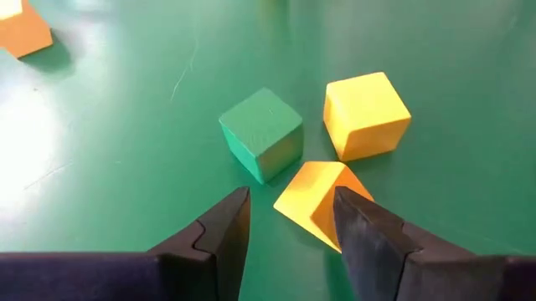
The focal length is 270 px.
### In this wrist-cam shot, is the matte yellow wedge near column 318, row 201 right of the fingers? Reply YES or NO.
YES

